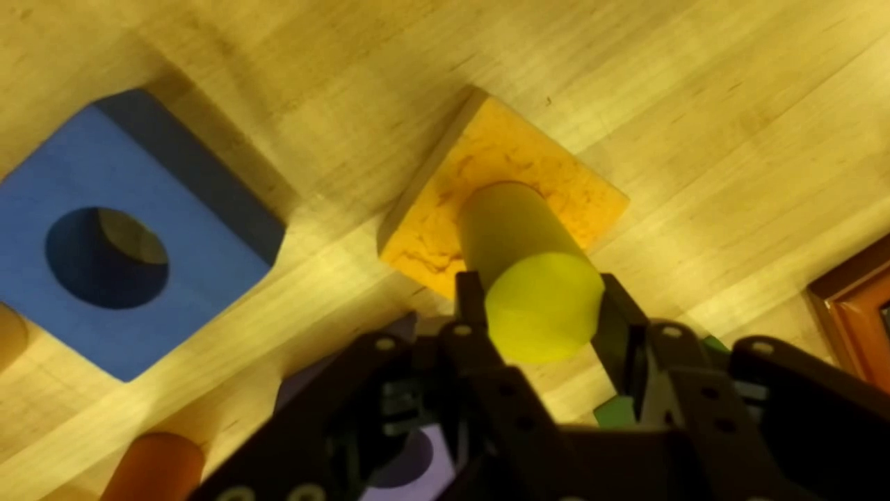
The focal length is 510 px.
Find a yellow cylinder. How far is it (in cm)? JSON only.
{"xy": [542, 280], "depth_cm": 15.3}
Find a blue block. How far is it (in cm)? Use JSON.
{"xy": [125, 162], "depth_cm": 15.7}
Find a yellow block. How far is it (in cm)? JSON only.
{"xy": [492, 150], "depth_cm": 18.4}
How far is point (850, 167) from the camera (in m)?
0.232
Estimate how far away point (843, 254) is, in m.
0.253
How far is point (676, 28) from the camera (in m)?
0.197
